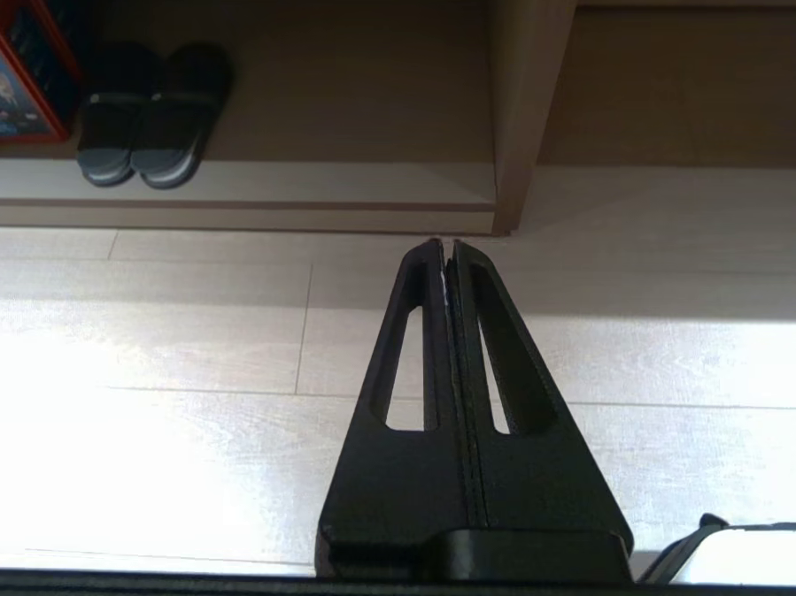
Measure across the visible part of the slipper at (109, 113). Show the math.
Real size ≈ 8.6 cm
Edges: (84, 109), (139, 118)
Size in the image = √((139 − 84)² + (118 − 109)²) = 56 px
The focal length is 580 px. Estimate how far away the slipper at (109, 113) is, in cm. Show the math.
Distance = focal length × real size ÷ size in the image = 580 × 8.6 ÷ 56 = 89.1 cm
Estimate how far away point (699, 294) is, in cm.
79.0
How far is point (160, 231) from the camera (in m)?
0.869
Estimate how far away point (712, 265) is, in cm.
81.1
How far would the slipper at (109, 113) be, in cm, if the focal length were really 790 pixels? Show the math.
Distance = focal length × real size ÷ size in the image = 790 × 8.6 ÷ 56 = 121.3 cm
